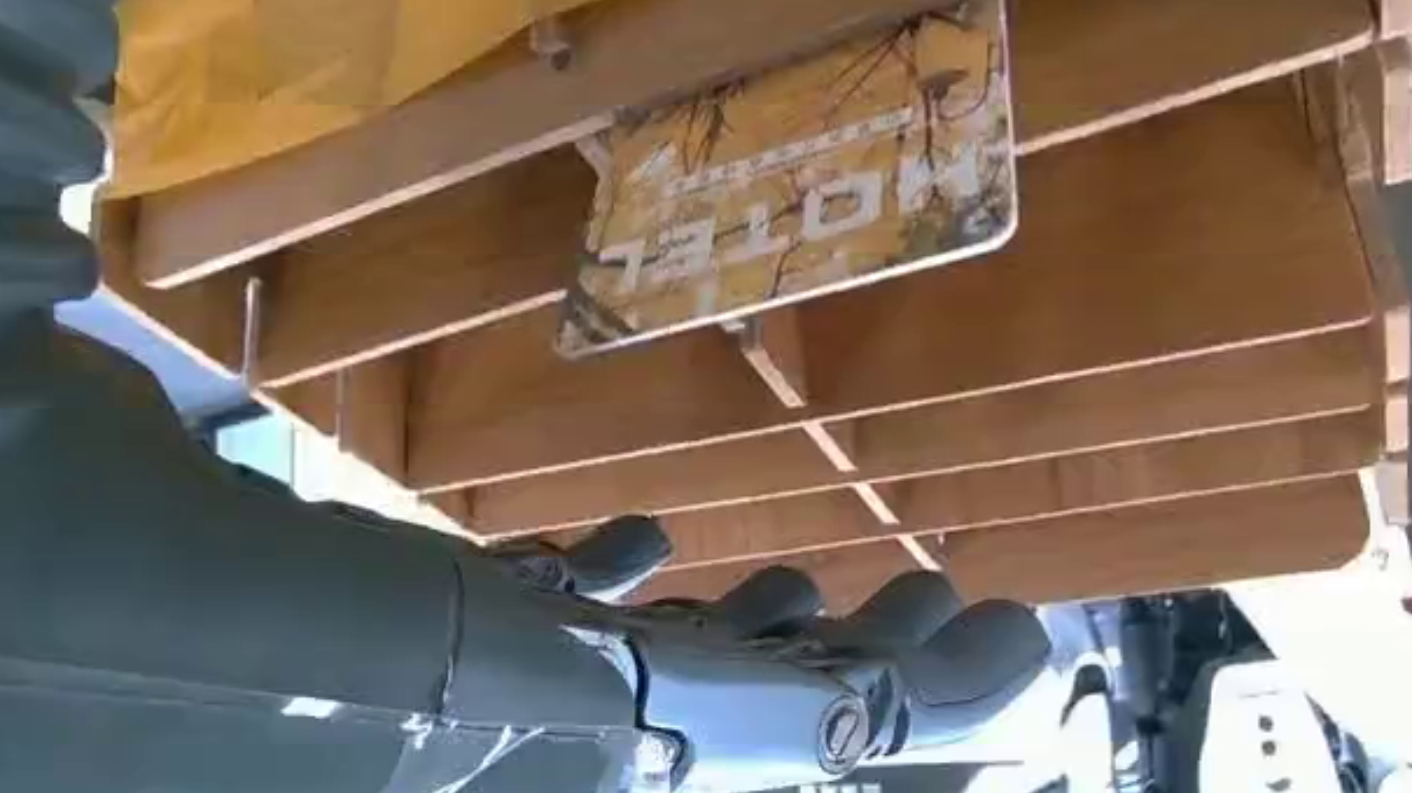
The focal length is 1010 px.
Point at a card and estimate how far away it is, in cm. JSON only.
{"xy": [799, 176], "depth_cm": 11.5}
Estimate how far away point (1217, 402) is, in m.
0.18
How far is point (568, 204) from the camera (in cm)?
17.4
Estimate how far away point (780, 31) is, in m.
0.13
